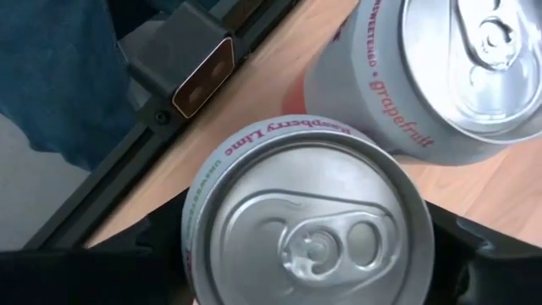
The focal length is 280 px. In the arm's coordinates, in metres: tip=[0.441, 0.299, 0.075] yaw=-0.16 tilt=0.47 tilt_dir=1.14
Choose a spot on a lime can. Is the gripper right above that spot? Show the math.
Lime can: pixel (305, 220)
Spot straight below the gripper: (295, 200)
Error right in the picture ~ -0.009 m (measured parallel to the ground, though from here the point appears right of the landing spot)
Error up in the picture ~ -0.001 m
Picture right, in the arm's axes = (cos(yaw), sin(yaw)) = (cos(-0.16), sin(-0.16)) = (0.987, -0.159)
Picture up, in the arm's axes = (-sin(yaw), cos(yaw)) = (0.159, 0.987)
Move = error right * picture right + error up * picture up = -0.009 * (0.987, -0.159) + (-0.001) * (0.159, 0.987) = (-0.009, 0.000) m
New position = tip + move = (0.441, 0.299) + (-0.009, 0.000) = (0.432, 0.299) m
Length of the move = sqrt((-0.009)**2 + 0.000**2) = 0.009 m
Lined up (within 0.02 m)? 0.009 < 0.02, so yes
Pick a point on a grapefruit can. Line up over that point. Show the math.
Grapefruit can: pixel (449, 68)
Spot straight below the gripper: (295, 200)
Error right in the picture ~ 0.029 m
Error up in the picture ~ 0.036 m
Picture right, in the arm's axes = (cos(yaw), sin(yaw)) = (cos(-0.16), sin(-0.16)) = (0.987, -0.159)
Picture up, in the arm's axes = (-sin(yaw), cos(yaw)) = (0.159, 0.987)
Move = error right * picture right + error up * picture up = 0.029 * (0.987, -0.159) + 0.036 * (0.159, 0.987) = (0.034, 0.031) m
New position = tip + move = (0.441, 0.299) + (0.034, 0.031) = (0.475, 0.330) m
Length of the move = sqrt(0.034**2 + 0.031**2) = 0.046 m
Lined up already (within 0.02 m)? 0.046 >= 0.02, so no
